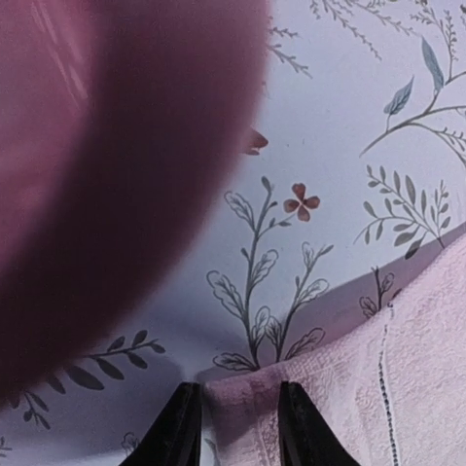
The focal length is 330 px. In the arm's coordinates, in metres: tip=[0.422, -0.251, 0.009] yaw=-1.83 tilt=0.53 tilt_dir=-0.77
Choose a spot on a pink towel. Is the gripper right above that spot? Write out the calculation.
Pink towel: pixel (442, 381)
Where the gripper would land: (235, 389)
Error right in the picture ≈ 0.101 m
Error up in the picture ≈ -0.021 m, after correcting for the viewing angle (in raw pixels, the point is above the landing spot)
Picture right, in the arm's axes = (cos(yaw), sin(yaw)) = (cos(-1.83), sin(-1.83)) = (-0.256, -0.967)
Picture up, in the arm's axes = (-sin(yaw), cos(yaw)) = (0.967, -0.256)
Move = error right * picture right + error up * picture up = 0.101 * (-0.256, -0.967) + (-0.021) * (0.967, -0.256) = (-0.046, -0.092) m
Target = tip + move = (0.422, -0.251) + (-0.046, -0.092) = (0.376, -0.343) m
Distance to move = sqrt((-0.046)^2 + (-0.092)^2) = 0.103 m
Lined up (within 0.02 m)? 0.103 >= 0.02, so no
